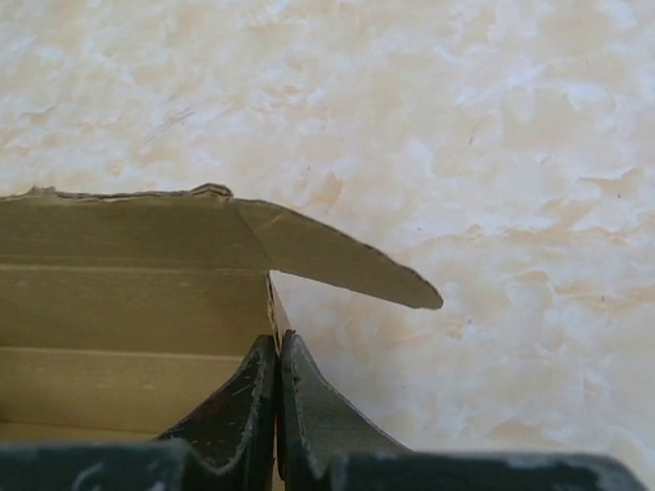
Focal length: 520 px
What's the camera depth reading for pixel (x=361, y=67)? A rough figure will do. Tell me briefly.
Roughly 0.31 metres from the viewpoint.
Find the distance between pixel (x=361, y=67) and pixel (x=517, y=49). A rough figure will do. Tell me briefly.
Straight line: 0.09 metres.
From pixel (x=492, y=424), how far is pixel (x=51, y=5)? A rough figure will do. Tell me briefly.
0.42 metres
How far does pixel (x=517, y=49) lie from the point of view of this shot? A rough figure will do. Tell me briefly.
Its depth is about 0.30 metres.
